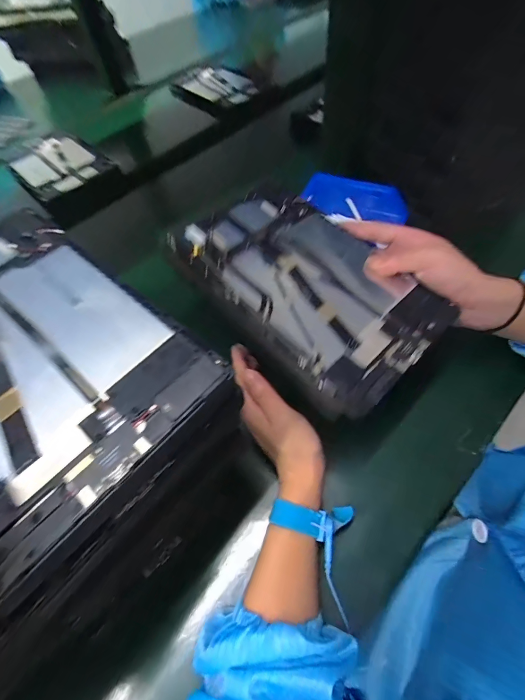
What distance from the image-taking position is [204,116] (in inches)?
34.89

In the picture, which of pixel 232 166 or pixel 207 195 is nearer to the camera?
pixel 232 166

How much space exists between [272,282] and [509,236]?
0.680 meters

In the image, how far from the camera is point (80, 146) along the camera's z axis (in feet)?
2.542

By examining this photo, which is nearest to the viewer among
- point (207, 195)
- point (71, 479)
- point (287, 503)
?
point (71, 479)

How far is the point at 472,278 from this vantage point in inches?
11.98

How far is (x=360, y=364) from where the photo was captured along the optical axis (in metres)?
0.281

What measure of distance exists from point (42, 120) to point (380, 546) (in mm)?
1562

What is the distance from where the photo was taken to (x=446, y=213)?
0.721 m

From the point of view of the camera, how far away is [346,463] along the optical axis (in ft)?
1.262

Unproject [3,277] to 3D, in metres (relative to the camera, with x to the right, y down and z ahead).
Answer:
(-0.184, -0.051, 0.245)

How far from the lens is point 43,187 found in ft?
2.201

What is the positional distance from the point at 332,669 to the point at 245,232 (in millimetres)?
361

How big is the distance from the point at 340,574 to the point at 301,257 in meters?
0.317

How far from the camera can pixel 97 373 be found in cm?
19.5

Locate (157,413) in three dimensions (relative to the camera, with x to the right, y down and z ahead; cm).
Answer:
(-5.4, 3.2, 17.6)

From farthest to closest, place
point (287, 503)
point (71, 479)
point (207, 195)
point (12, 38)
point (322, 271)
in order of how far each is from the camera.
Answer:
point (12, 38), point (207, 195), point (322, 271), point (287, 503), point (71, 479)

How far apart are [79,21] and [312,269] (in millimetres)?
1055

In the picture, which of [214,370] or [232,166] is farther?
[232,166]

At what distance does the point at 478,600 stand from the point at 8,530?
0.336 meters

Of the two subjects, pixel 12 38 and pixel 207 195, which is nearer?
pixel 207 195

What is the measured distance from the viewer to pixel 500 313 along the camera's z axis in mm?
317

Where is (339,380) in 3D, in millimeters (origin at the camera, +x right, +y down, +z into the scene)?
(61, 24, 272)
